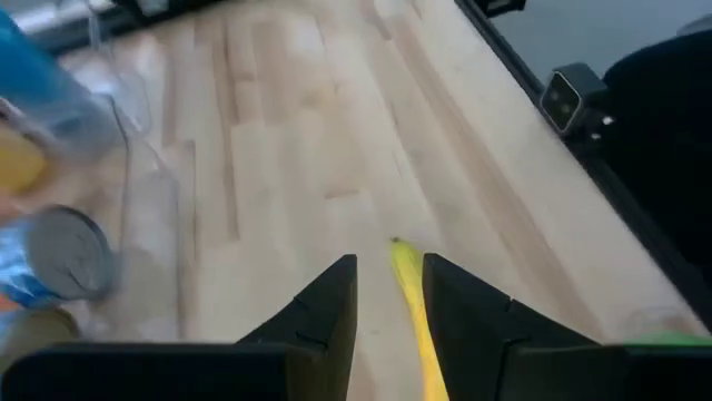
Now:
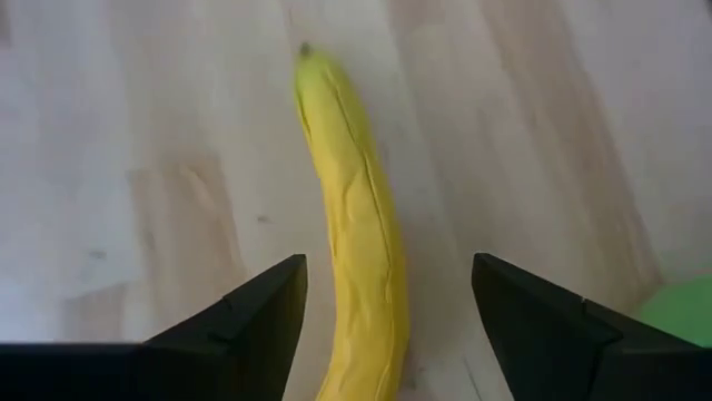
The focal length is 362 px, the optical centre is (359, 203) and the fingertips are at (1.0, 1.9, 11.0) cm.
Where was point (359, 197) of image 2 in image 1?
[424, 307]
